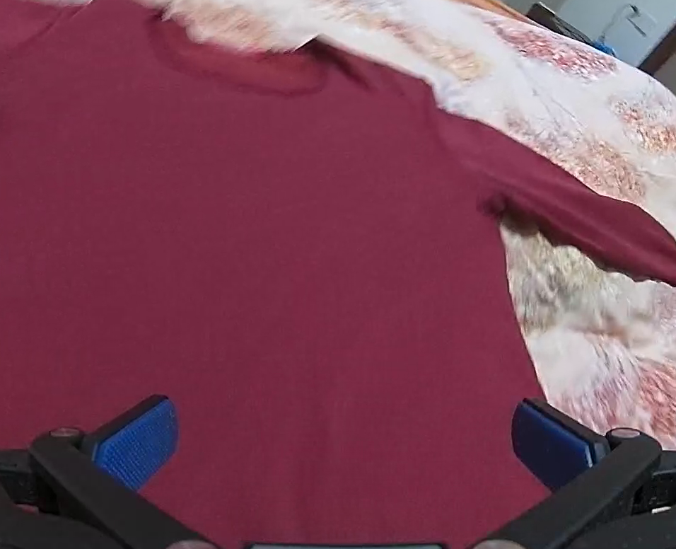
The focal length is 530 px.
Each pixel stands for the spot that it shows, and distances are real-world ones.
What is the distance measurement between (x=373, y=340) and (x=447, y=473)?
8.8 centimetres

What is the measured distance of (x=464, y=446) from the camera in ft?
0.932

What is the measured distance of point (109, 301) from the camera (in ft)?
0.813

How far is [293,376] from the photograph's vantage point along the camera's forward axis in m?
0.268

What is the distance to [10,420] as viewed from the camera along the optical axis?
7.41 inches

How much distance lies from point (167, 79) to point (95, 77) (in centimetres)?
5.7

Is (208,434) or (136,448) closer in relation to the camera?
(136,448)

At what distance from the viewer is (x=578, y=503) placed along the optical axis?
6.9 cm

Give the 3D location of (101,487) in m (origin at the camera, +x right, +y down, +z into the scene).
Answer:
(-0.038, 0.034, 0.074)

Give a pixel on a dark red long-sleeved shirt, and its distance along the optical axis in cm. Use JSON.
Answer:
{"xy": [198, 223], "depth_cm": 30.3}

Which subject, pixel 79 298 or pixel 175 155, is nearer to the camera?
pixel 79 298

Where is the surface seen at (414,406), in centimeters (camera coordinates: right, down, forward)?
(4.3, 7.4, 28.7)

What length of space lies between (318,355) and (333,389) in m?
0.021

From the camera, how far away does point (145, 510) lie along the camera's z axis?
0.069m

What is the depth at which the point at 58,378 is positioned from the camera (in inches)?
8.32

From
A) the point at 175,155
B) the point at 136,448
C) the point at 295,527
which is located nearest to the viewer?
the point at 136,448

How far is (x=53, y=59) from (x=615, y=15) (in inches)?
103.41

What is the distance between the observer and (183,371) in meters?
0.244
